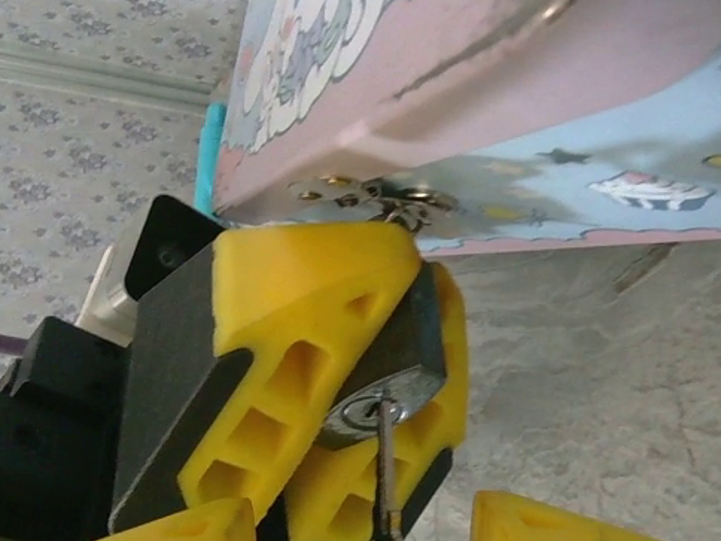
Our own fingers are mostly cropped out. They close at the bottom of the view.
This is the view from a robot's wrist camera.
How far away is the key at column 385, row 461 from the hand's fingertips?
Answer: 1.5cm
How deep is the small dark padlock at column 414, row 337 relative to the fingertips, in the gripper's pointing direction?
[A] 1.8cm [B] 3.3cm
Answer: A
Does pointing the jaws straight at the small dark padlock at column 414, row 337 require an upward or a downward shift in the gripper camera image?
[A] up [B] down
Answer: A
